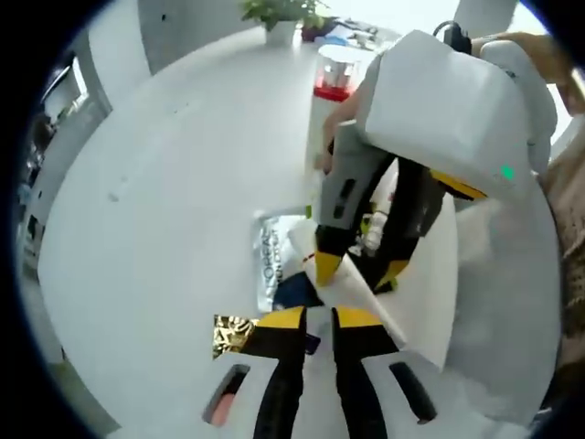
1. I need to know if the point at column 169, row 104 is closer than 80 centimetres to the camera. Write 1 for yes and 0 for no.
1
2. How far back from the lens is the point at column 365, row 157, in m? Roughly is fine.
It's roughly 0.10 metres from the lens.
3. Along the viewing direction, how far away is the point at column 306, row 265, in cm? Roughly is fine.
20 centimetres or so.
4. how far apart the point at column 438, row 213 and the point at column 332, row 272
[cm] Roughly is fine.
Around 10 centimetres, point to point.
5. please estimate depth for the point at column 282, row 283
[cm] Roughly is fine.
Roughly 20 centimetres.
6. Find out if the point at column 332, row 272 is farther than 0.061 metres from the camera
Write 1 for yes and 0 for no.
1
